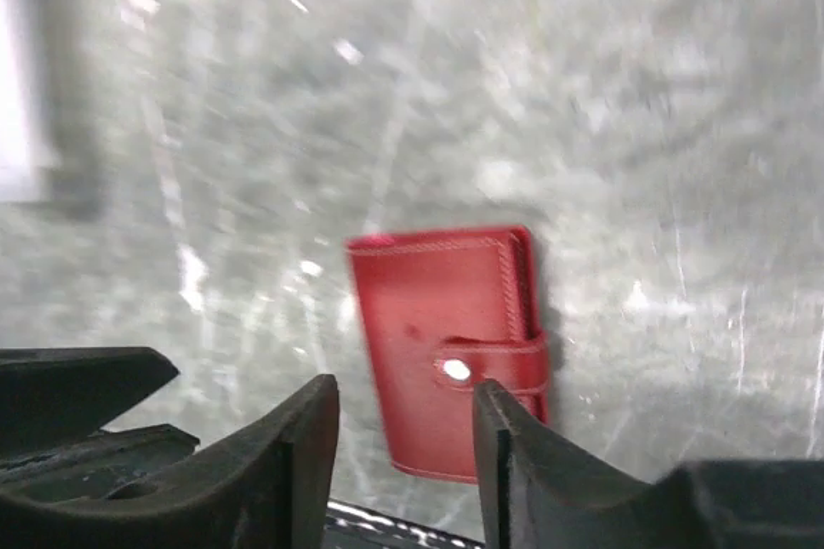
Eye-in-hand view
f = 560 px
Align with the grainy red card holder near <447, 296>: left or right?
right
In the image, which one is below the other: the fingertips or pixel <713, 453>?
pixel <713, 453>
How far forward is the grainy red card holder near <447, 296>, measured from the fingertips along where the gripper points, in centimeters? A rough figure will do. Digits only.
6
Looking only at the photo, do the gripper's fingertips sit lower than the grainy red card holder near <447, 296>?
yes
